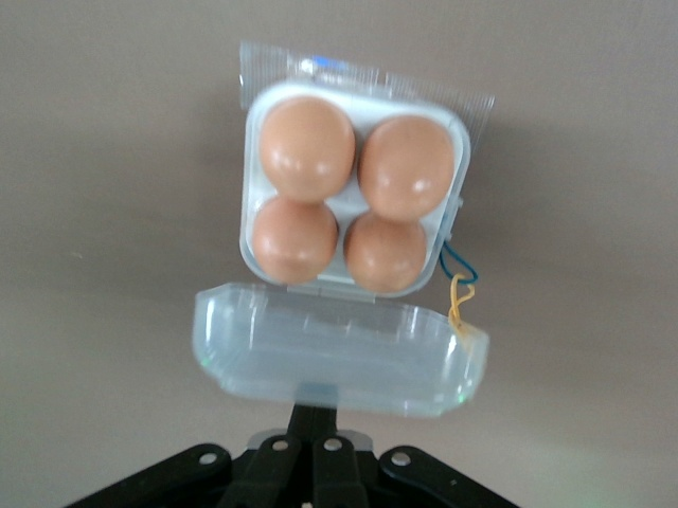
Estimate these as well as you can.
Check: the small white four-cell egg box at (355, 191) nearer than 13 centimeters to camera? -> No
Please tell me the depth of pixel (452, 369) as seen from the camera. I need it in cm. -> About 21.8 centimeters
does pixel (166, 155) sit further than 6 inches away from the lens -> Yes
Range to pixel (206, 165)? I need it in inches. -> About 8.8 inches
